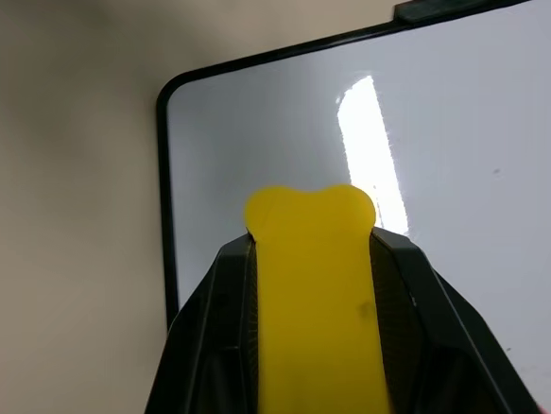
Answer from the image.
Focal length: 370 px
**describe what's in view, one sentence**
A black gripper holds a yellow object with a bumpy top edge in front of a white board with a black frame, against a beige background.

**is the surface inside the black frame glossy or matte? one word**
Glossy

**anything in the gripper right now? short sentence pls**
It's holding a yellow object with a bumpy top edge.

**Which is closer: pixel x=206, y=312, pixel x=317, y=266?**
Pixel x=206, y=312.

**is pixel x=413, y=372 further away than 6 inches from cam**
No.

